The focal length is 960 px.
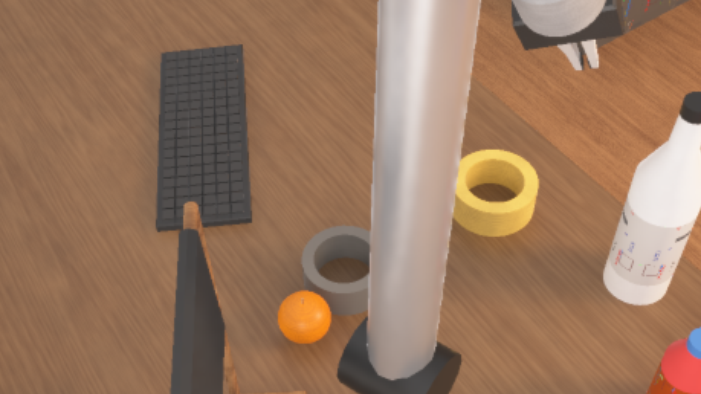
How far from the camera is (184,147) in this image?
1.37m

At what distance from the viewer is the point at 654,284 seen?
1162 millimetres

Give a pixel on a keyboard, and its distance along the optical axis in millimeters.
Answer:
(203,138), 1374 millimeters

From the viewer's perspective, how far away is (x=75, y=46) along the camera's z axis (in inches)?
60.74

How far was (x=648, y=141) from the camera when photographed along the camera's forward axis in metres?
2.46

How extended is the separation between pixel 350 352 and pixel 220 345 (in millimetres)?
121

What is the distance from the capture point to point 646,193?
3.485 ft

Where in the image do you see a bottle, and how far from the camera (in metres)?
[684, 381], 1.010 metres

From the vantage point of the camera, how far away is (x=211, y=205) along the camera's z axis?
129.1cm

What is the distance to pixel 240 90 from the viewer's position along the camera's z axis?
1.44m

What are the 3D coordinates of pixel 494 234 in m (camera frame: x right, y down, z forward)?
(0.185, 0.049, 1.263)

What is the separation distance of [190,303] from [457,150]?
0.797 feet

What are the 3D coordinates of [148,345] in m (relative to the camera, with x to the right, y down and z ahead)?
(-0.250, 0.185, 1.165)

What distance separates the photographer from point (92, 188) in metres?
1.34
